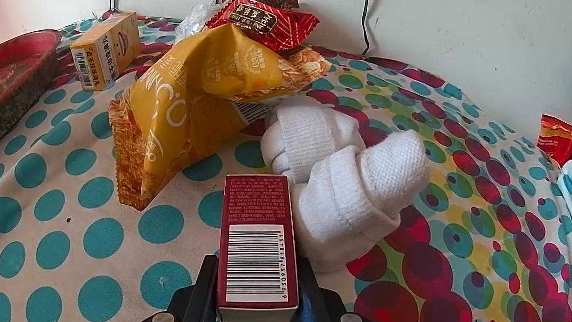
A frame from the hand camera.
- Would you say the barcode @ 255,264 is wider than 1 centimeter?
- yes
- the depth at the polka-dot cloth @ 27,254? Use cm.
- around 12.4 centimeters
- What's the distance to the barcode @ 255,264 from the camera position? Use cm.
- around 10.1 centimeters
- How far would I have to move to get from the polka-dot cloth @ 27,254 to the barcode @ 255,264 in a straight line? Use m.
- around 0.133 meters
